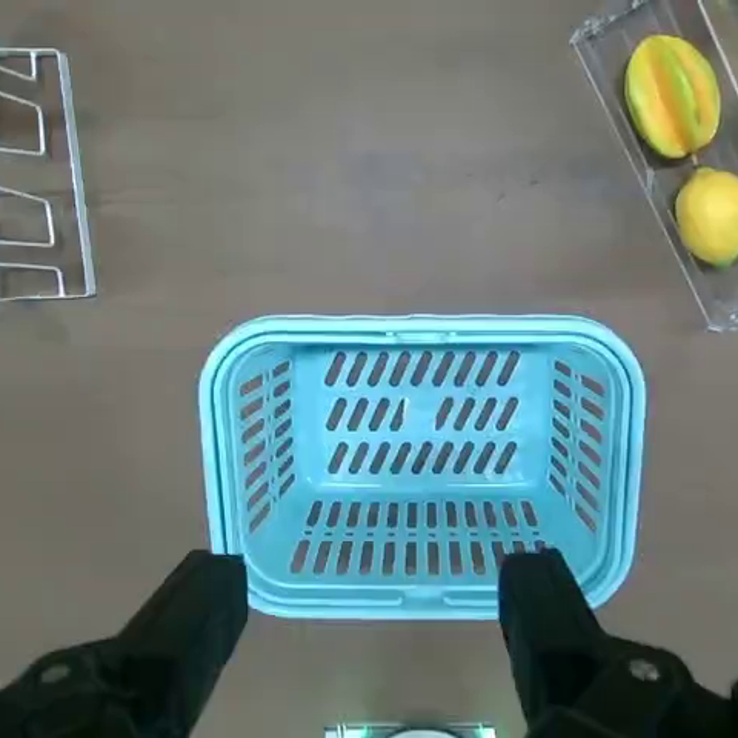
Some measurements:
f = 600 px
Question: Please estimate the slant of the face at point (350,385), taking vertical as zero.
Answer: ~89 degrees.

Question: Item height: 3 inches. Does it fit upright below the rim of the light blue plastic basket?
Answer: Yes.

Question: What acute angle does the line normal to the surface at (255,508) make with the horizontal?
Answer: ~3 degrees.

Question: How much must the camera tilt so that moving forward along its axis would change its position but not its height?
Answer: ~78 degrees.

